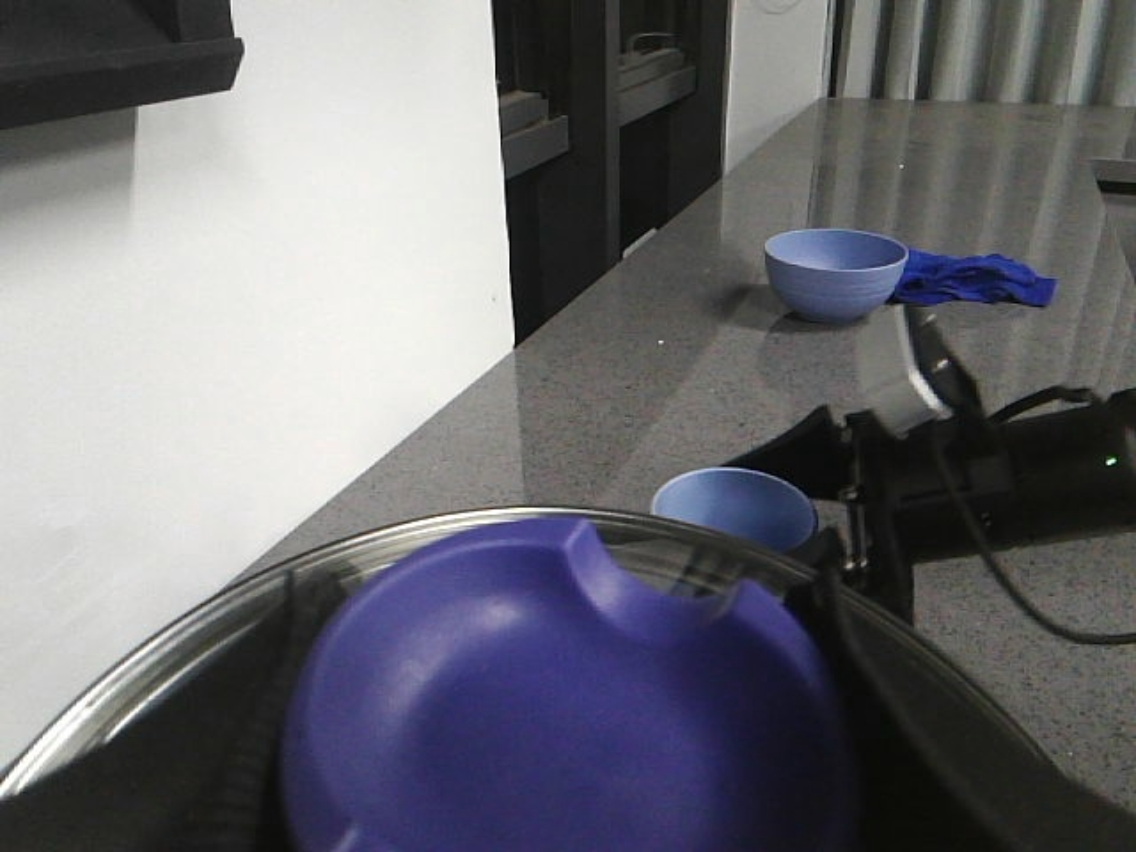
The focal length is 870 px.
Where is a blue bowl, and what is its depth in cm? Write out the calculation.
Location: (835, 274)
Edge pixels: (769, 276), (899, 276)
Size in pixels = 899 - 769 = 130 px
Physical size ≈ 12.8 cm
Distance from the camera = focal length × physical size / size in pixels = 870 × 12.8 / 130 = 85.7 cm
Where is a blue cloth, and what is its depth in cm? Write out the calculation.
Location: (932, 279)
Edge pixels: (973, 300), (976, 256)
Size in pixels = √((976 - 973)² + (300 - 256)²) = 44 px
Physical size ≈ 5.2 cm
Distance from the camera = focal length × physical size / size in pixels = 870 × 5.2 / 44 = 102.8 cm
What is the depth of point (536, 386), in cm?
82.0
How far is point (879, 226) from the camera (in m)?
1.283
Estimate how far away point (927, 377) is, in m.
0.378
